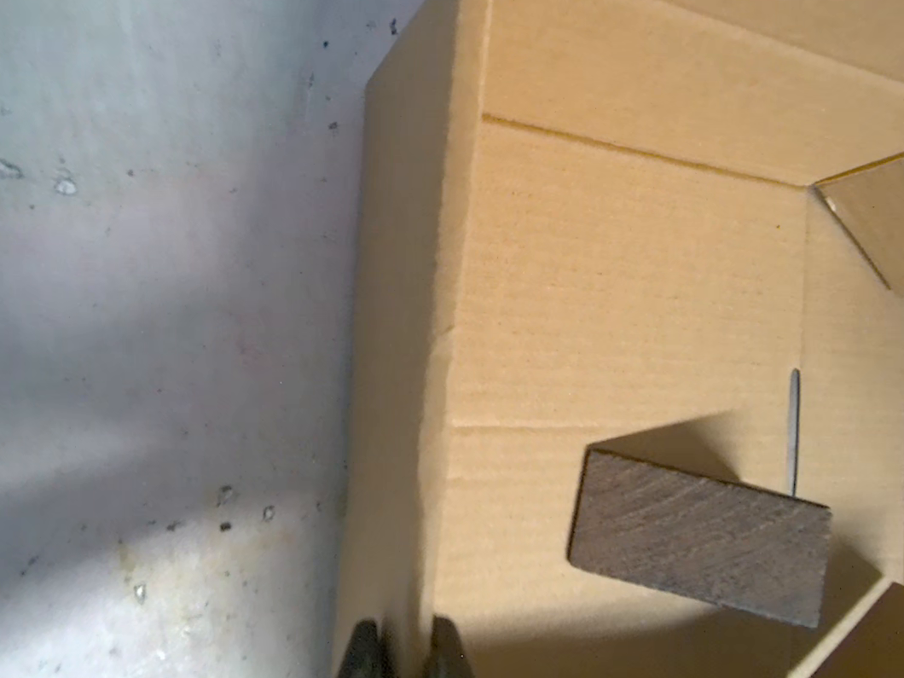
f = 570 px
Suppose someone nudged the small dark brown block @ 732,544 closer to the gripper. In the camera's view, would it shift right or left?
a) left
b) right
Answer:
a)
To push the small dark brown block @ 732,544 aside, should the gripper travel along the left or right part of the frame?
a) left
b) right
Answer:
b)
